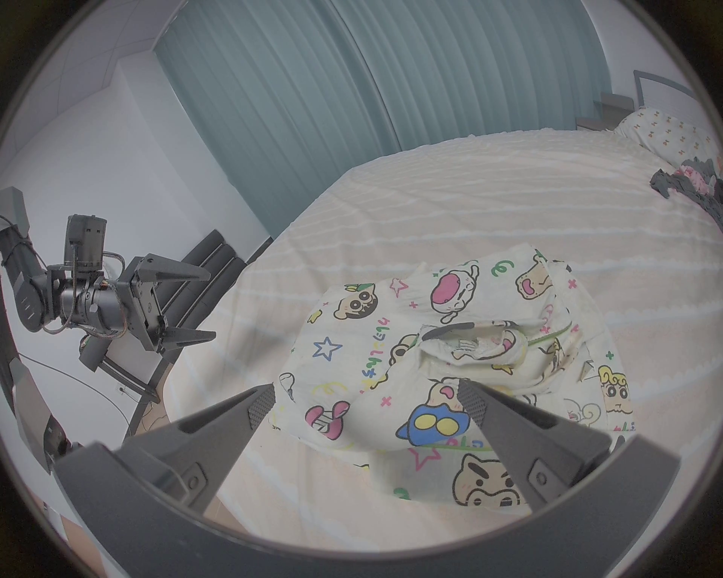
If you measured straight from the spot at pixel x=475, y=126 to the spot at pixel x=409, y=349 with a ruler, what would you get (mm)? 1485mm
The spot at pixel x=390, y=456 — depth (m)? 0.105m
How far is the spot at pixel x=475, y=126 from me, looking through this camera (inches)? 35.5in
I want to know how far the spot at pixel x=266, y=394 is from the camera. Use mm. 80mm
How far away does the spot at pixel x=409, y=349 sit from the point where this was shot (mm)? 158mm
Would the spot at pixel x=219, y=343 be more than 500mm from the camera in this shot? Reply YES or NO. NO
